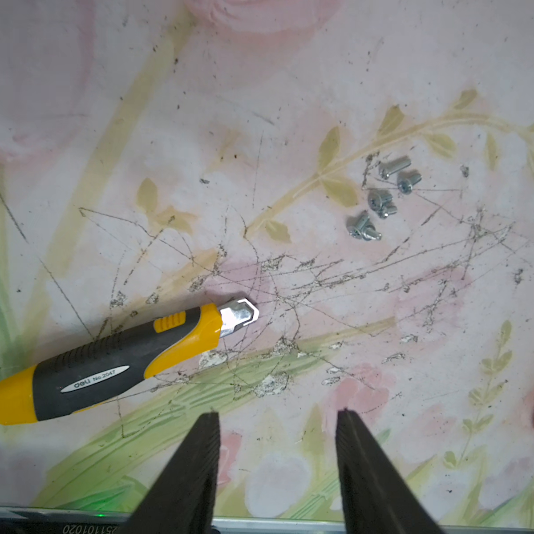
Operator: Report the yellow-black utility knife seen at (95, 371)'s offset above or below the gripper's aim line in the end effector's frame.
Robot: Move the gripper 4.5 cm down.
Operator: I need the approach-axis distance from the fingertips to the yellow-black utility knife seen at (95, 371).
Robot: About 6.7 cm, forward only.
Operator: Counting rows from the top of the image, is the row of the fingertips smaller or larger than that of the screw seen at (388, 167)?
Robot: The row number is larger for the fingertips.
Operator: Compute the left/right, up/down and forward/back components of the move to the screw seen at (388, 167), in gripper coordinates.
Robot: It's 7.5 cm right, 4.9 cm up and 14.7 cm forward in the gripper's frame.
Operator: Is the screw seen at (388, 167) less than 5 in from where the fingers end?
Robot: No
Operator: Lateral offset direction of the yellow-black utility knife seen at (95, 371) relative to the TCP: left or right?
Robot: Left, as far as I can tell.
